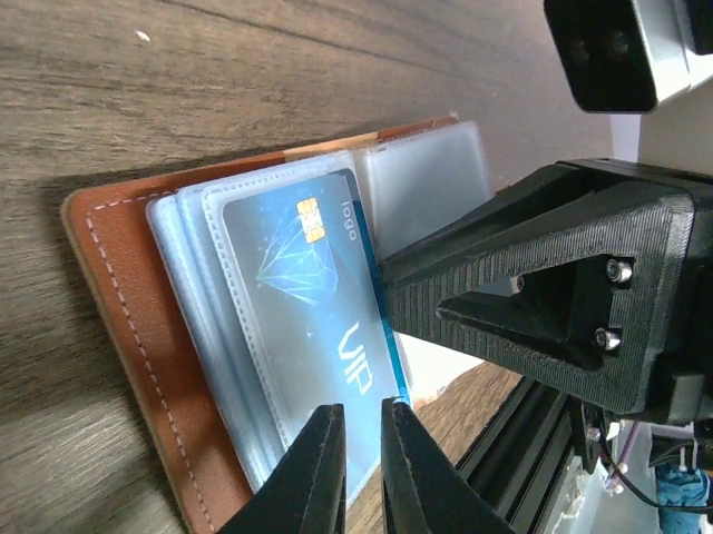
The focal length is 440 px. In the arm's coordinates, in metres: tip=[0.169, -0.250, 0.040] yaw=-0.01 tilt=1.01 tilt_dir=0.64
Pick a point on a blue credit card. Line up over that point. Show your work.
Blue credit card: pixel (315, 327)
Where the gripper would land: (294, 416)
Gap right in the image ≈ 0.008 m
Gap up in the image ≈ 0.022 m
Image right, in the arm's axes = (cos(yaw), sin(yaw)) = (cos(-0.01), sin(-0.01)) = (1.000, -0.010)
Image up, in the arm's axes = (-sin(yaw), cos(yaw)) = (0.010, 1.000)
Move = gap right · image right + gap up · image up = 0.008 · (1.000, -0.010) + 0.022 · (0.010, 1.000) = (0.008, 0.022) m
Target = tip + move = (0.169, -0.250) + (0.008, 0.022) = (0.177, -0.228) m
Distance to move = √(0.008² + 0.022²) = 0.023 m
Lined up before moving (within 0.02 m)? 0.023 ≥ 0.02, so no
